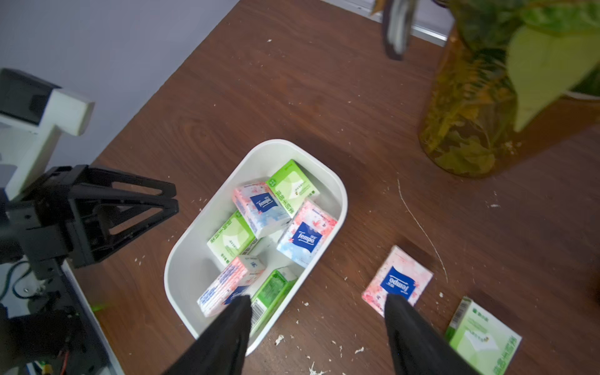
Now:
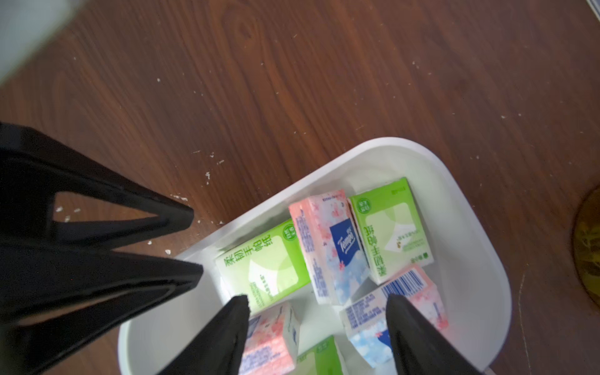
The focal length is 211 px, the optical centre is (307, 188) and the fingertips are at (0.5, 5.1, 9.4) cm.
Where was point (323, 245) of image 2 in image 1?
[246, 205]
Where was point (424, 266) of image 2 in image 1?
[313, 197]
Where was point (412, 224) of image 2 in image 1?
[301, 179]
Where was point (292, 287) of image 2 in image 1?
[247, 240]
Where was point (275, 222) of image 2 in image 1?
[232, 213]
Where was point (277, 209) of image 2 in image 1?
[226, 204]
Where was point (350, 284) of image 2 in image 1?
[267, 219]
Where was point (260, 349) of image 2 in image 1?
[230, 268]
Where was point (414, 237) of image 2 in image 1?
[304, 186]
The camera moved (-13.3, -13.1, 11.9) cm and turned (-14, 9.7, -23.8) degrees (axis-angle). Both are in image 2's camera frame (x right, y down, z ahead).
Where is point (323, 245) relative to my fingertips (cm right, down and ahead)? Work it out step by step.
In image 1: (246, 205)
Lens distortion: small
With the camera's turn undone = (246, 205) rotated by (14, -9.7, 23.8) degrees = (213, 117)
Disparity in y = 117 - 245 = -128 px
Pixels from centre = 117 - 188 = -71 px
Depth = (focal length * move down - pixels from centre * move ahead) / disparity = (211 * (-13.1) - (-71) * 11.9) / (-128) = (-2764.1 - (-844.9)) / (-128) = -1919.2 / (-128) = 15.0 cm
Right of the camera ~ 1.1 cm
Down from the camera ~ 3.8 cm
Offset = (right, down, depth) - fingertips = (1.1, 3.8, 15.0) - (0.5, 5.1, 9.4) = (0.6, -1.3, 5.6) cm
Would the fingertips close on that exact spot? no
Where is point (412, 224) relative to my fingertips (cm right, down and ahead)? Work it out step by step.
In image 1: (301, 179)
Lens distortion: small
With the camera's turn undone = (301, 179) rotated by (14, -9.7, 23.8) degrees = (280, 117)
Disparity in x = 280 - 412 = -132 px
Pixels from centre = 280 - 307 = -27 px
Depth = (focal length * move right - pixels from centre * move ahead) / disparity = (211 * (-13.3) - (-27) * 11.9) / (-132) = (-2806.3 - (-321.3)) / (-132) = -2485 / (-132) = 18.8 cm
Right of the camera ~ 9.4 cm
Down from the camera ~ 3.0 cm
Offset = (right, down, depth) - fingertips = (9.4, 3.0, 18.8) - (0.5, 5.1, 9.4) = (8.9, -2.1, 9.4) cm
Would the fingertips close on that exact spot? no
